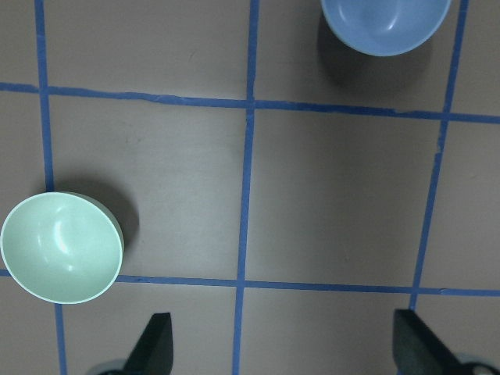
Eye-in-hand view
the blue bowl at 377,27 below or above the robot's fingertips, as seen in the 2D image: above
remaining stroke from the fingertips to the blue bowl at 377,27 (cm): 27.9
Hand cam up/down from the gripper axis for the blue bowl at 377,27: up
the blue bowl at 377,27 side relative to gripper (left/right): right
